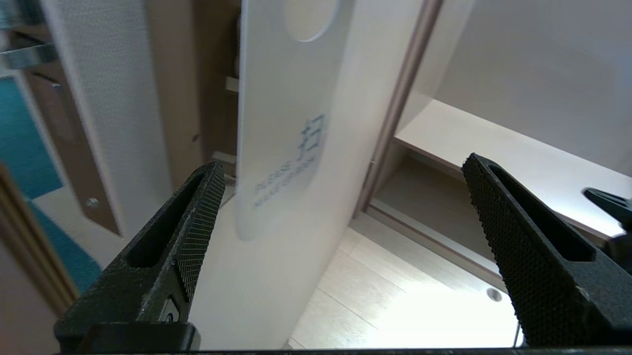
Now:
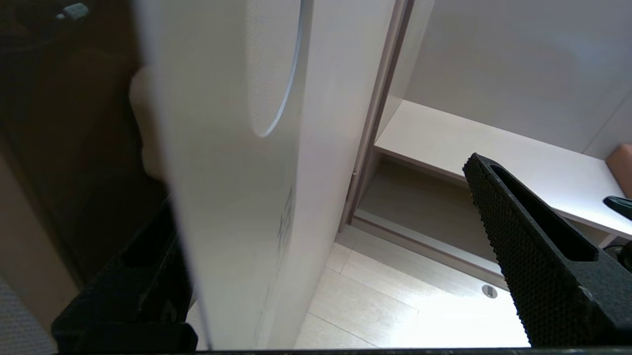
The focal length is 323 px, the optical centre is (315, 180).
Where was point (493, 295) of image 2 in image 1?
[498, 298]
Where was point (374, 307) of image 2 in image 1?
[375, 290]
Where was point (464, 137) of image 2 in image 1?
[488, 141]
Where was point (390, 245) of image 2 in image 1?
[401, 237]
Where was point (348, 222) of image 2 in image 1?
[363, 209]
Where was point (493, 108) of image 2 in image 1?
[523, 115]
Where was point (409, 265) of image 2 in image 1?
[416, 258]
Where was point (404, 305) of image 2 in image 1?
[405, 293]
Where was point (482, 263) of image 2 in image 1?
[489, 265]
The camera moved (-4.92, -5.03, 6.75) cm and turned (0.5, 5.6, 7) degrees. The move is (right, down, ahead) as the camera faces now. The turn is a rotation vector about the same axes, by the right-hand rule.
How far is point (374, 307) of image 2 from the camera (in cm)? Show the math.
Match in image 1: (375, 290)
Lens distortion: small
Without the rotation = (375, 290) rotated by (-0.5, -5.6, -7) degrees = (356, 285)
Shift in y = 285 - 307 = -22 px
Pixels from centre = 285 - 180 = 105 px
Depth = (focal length × move down - pixels from centre × move ahead) / shift = (323 × (-5.03) - 105 × 6.75) / (-22) = (-1624.69 - 708.75) / (-22) = -2333.44 / (-22) = 106.1 cm
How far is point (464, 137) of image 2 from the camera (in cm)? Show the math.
Match in image 1: (488, 141)
Lens distortion: small
Without the rotation = (488, 141) rotated by (-0.5, -5.6, -7) degrees = (444, 128)
Shift in x = 444 - 464 = -20 px
Pixels from centre = 444 - 315 = 129 px
Depth = (focal length × move right - pixels from centre × move ahead) / shift = (323 × (-4.92) - 129 × 6.75) / (-20) = (-1589.16 - 870.75) / (-20) = -2459.91 / (-20) = 123.0 cm
